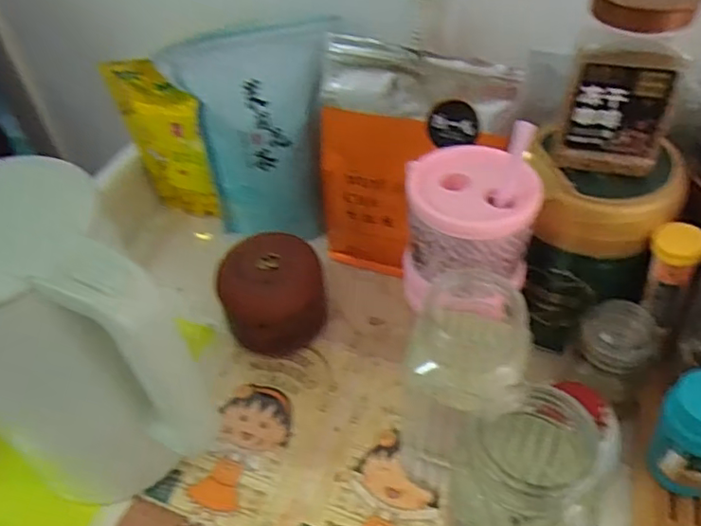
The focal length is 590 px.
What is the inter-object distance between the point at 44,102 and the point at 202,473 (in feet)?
1.917

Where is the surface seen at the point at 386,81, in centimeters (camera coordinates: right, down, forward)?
(3.0, -15.6, 51.3)

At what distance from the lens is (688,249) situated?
0.428 metres

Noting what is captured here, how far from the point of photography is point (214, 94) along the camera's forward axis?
54.8 cm

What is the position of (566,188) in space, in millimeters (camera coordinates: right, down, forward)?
(164, -57, 452)

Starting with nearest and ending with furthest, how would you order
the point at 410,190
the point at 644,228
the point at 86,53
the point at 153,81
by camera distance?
the point at 410,190
the point at 644,228
the point at 153,81
the point at 86,53

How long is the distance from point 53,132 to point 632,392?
80.2 cm

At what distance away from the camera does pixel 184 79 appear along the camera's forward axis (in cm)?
54.3

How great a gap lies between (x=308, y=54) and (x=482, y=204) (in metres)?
0.258

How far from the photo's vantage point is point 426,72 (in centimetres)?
49.4

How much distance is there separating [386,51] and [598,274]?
0.252 metres

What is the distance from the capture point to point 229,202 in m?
0.657

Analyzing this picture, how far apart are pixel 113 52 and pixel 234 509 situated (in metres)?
0.742

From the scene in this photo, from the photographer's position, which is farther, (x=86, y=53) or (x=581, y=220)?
(x=86, y=53)

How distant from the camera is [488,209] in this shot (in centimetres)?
38.7

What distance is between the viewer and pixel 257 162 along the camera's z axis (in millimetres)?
592

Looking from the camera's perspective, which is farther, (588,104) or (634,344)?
(634,344)

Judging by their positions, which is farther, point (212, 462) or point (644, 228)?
point (212, 462)

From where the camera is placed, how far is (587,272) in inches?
19.19

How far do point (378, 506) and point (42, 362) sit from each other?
10.84 inches

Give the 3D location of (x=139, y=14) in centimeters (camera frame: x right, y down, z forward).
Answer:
(-35.2, -41.5, 99.3)

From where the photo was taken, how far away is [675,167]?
1.506ft

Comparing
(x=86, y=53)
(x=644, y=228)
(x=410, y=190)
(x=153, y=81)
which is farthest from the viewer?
(x=86, y=53)
